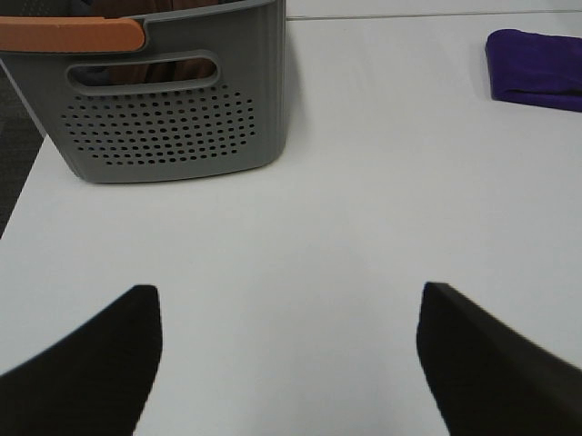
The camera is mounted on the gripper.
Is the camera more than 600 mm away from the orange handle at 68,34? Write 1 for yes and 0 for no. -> 0
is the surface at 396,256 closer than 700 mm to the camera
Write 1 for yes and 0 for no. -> 1
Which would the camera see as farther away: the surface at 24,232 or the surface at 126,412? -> the surface at 24,232
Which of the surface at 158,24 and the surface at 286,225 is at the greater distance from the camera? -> the surface at 286,225
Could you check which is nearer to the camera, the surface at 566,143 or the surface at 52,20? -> the surface at 52,20
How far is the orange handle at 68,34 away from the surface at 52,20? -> about 15 mm
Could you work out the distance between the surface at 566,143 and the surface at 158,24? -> about 452 mm
